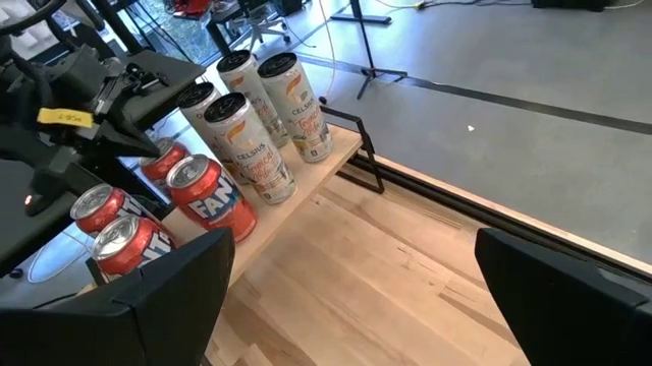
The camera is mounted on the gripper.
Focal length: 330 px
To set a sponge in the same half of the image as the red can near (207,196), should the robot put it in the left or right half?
left
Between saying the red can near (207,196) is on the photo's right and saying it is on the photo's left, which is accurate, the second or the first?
the second
